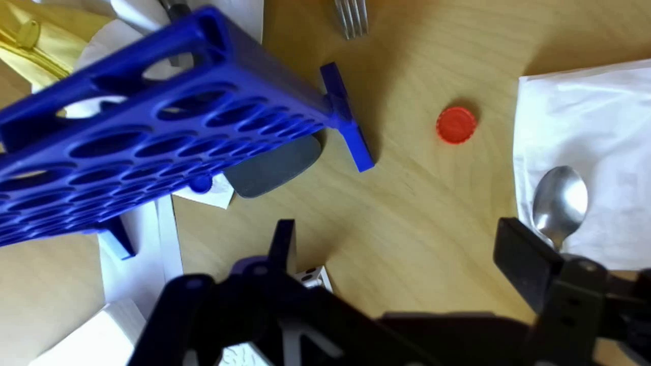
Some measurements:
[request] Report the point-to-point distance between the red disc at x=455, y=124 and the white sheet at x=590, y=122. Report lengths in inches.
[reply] 4.0 inches
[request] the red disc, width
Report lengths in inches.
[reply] 1.3 inches
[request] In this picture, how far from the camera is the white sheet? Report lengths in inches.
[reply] 11.6 inches
